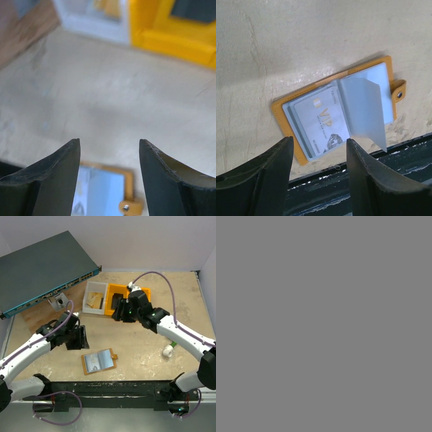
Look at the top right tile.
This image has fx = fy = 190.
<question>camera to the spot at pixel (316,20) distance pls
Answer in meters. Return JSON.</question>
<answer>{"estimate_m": 0.201}</answer>
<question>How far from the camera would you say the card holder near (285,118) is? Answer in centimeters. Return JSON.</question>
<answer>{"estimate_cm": 22.7}</answer>
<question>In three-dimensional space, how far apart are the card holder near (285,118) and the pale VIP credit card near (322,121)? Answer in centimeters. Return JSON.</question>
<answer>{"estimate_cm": 4.7}</answer>
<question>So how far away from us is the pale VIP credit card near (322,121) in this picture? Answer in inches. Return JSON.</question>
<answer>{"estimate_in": 9.6}</answer>
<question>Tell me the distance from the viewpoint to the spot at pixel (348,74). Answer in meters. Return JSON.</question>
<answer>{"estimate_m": 0.235}</answer>
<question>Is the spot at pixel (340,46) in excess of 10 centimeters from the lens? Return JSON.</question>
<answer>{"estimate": true}</answer>
